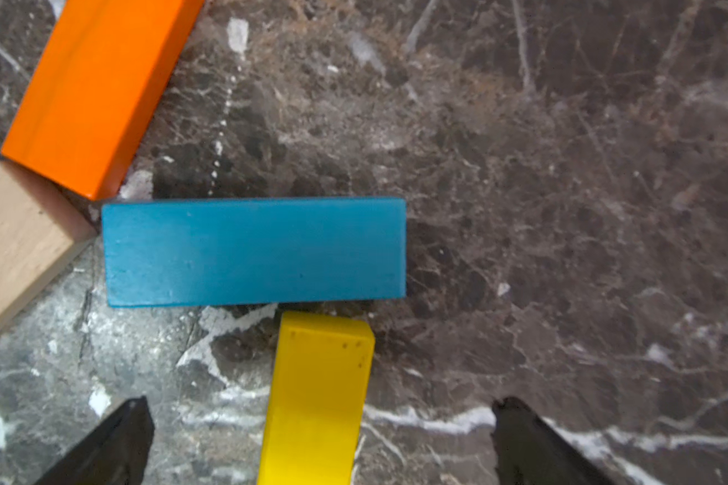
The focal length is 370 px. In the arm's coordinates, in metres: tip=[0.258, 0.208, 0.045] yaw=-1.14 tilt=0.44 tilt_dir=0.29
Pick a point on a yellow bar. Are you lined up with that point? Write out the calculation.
Yellow bar: at (312, 422)
Where the gripper would land: (317, 381)
Gap right in the picture ≈ -0.001 m
Gap up in the picture ≈ -0.013 m
Picture right, in the arm's axes = (cos(yaw), sin(yaw)) = (cos(-1.14), sin(-1.14)) = (0.418, -0.909)
Picture up, in the arm's axes = (-sin(yaw), cos(yaw)) = (0.909, 0.418)
Move = gap right × picture right + gap up × picture up = -0.001 × (0.418, -0.909) + (-0.013) × (0.909, 0.418) = (-0.012, -0.005) m
Target = tip + move = (0.258, 0.208) + (-0.012, -0.005) = (0.246, 0.203) m
Length of the move = √((-0.012)² + (-0.005)²) = 0.013 m
Lined up (within 0.02 m)? 0.013 < 0.02, so yes
